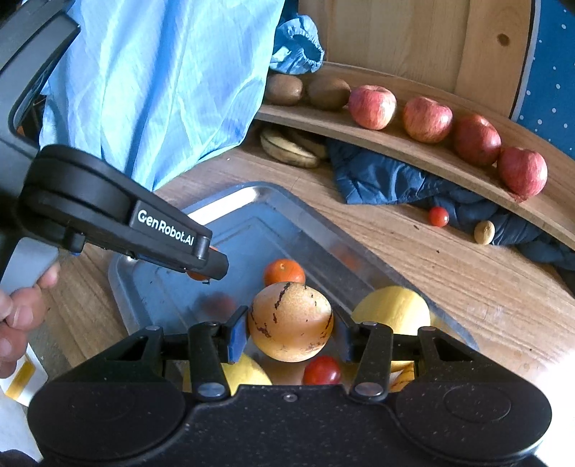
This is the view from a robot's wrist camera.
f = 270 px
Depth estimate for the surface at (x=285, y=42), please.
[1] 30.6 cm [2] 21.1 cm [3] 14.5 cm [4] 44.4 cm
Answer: 1
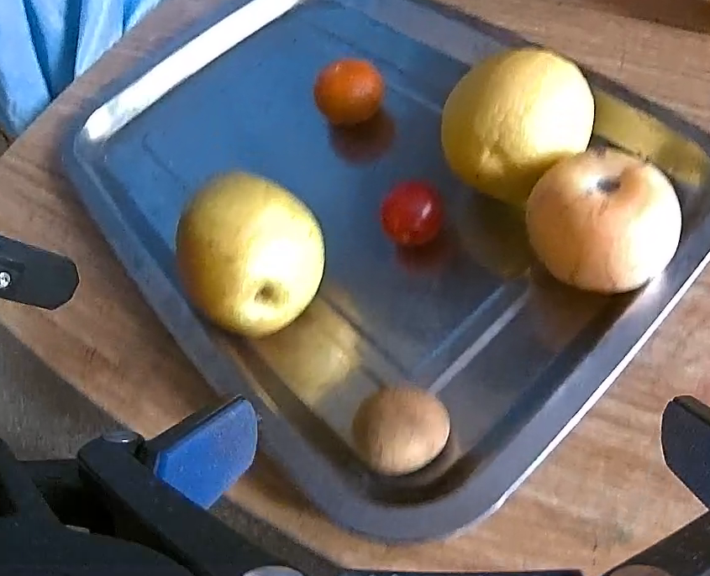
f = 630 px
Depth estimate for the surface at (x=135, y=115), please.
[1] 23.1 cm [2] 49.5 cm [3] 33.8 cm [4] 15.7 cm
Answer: 3
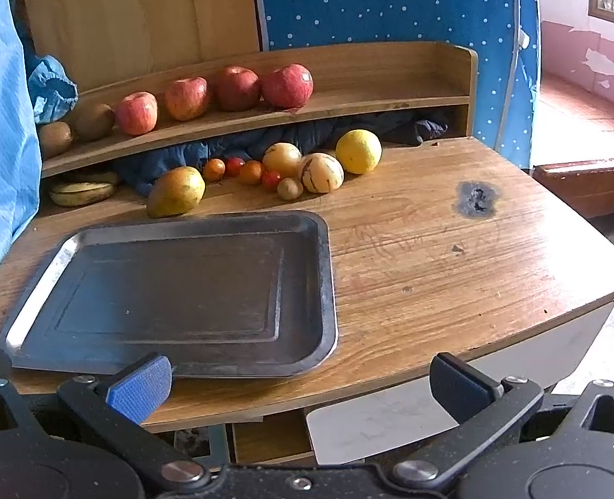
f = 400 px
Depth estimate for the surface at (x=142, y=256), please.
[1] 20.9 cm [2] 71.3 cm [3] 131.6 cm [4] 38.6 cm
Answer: 4
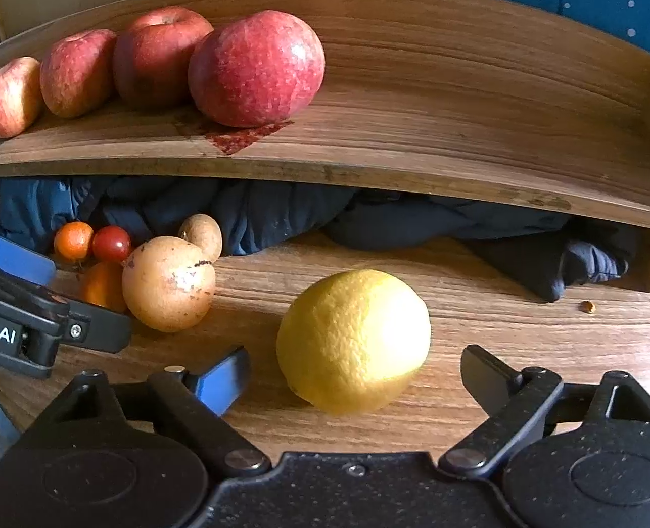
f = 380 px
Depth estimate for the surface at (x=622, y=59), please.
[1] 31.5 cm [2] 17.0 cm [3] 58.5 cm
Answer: 2
